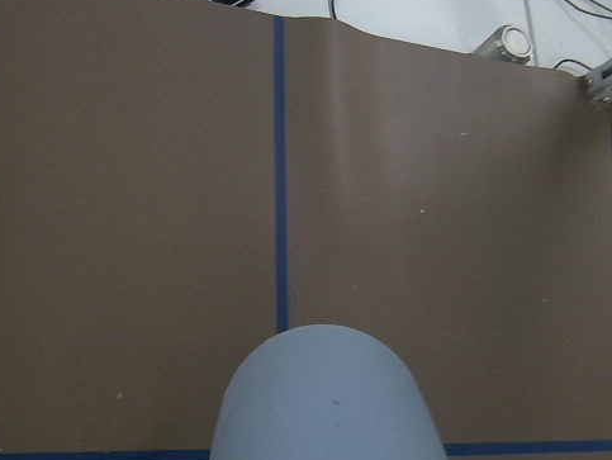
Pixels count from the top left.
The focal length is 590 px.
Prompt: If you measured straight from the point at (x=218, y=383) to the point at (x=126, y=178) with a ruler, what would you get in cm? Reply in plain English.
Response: It comes to 18.5 centimetres.

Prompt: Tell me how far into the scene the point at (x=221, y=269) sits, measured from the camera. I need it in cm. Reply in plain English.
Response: It's roughly 49.4 centimetres from the lens.

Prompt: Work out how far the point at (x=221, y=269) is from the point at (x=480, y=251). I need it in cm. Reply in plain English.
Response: 26.7 centimetres

